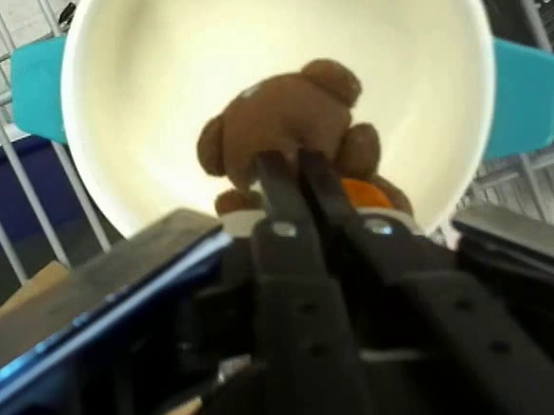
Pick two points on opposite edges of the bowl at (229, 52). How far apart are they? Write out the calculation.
Real size ~ 12.3 cm
Opposite edges: (63, 56), (493, 46)
Size in pixels = sqrt((493 - 63)**2 + (56 - 46)**2) = 430 px
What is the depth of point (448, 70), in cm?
19.8
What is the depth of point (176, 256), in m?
0.11
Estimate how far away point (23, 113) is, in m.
0.23
